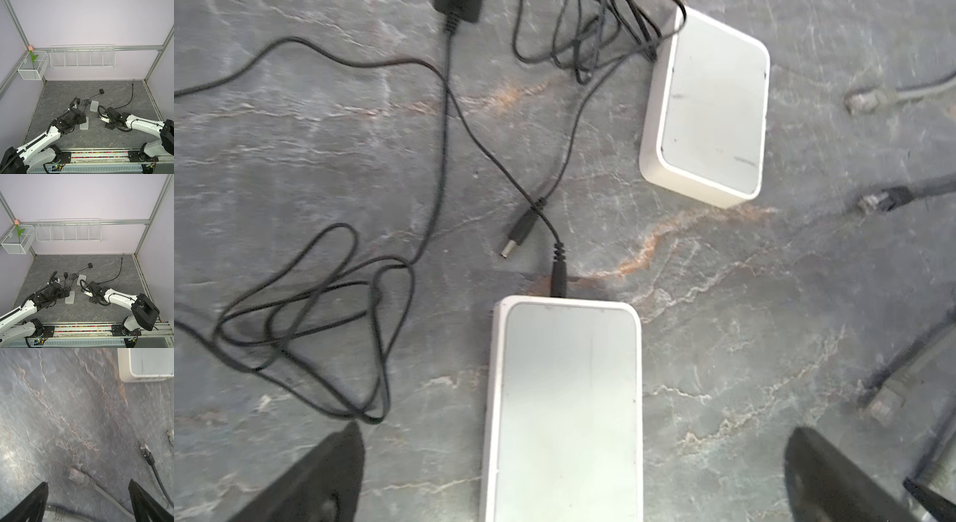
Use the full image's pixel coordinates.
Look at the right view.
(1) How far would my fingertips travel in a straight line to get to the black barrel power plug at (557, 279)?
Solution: roughly 12.2 centimeters
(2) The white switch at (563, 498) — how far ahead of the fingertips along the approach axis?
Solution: roughly 5.0 centimeters
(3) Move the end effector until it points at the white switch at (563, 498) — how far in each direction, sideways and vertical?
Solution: 0.3 centimeters right, 9.3 centimeters down
